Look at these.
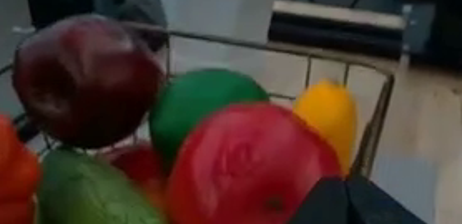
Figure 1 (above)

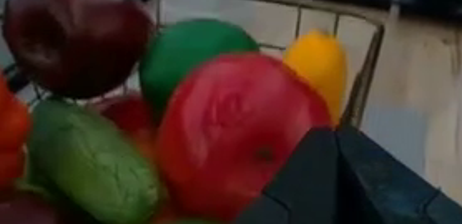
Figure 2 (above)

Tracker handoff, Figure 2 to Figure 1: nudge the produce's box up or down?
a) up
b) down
b
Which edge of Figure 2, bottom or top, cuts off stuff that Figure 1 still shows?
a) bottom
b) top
b
